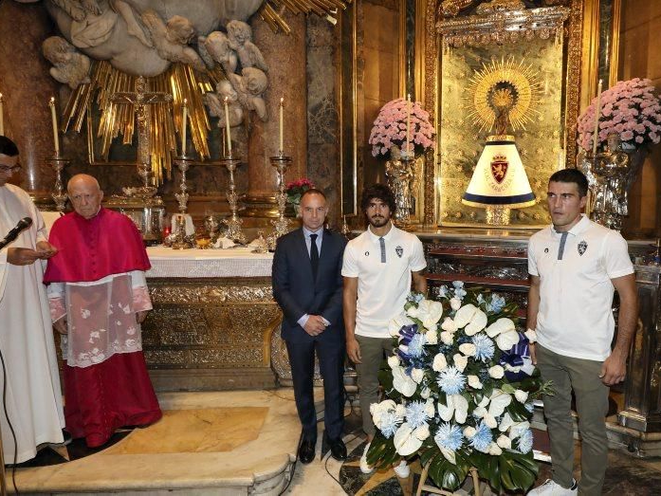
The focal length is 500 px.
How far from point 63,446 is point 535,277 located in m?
3.56

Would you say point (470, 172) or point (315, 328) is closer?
point (315, 328)

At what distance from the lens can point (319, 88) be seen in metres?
6.19

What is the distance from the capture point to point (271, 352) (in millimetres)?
4824

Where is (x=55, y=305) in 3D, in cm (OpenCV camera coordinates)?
(-207, 44, 377)

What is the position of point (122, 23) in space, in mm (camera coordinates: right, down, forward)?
(-2349, -2544, 5653)

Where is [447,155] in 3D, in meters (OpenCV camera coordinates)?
(1.73, -1.38, 7.32)

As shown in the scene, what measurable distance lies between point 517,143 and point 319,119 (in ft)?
9.53

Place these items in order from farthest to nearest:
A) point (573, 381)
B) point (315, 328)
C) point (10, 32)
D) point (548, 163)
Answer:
point (548, 163)
point (10, 32)
point (315, 328)
point (573, 381)

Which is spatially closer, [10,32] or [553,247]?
[553,247]

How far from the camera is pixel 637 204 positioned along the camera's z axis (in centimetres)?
590

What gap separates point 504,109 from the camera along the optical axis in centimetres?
698

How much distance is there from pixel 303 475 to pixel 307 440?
0.84 feet

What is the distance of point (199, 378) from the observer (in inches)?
191

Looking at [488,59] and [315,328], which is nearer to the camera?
[315,328]

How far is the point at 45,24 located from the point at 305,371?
508cm

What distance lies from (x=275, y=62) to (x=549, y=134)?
3853 mm

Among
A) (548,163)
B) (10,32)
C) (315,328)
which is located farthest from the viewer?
(548,163)

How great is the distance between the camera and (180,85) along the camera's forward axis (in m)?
6.01

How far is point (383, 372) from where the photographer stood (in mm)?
2472

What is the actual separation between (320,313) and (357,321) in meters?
0.28

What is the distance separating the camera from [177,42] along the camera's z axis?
18.8ft

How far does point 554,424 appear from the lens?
3073mm
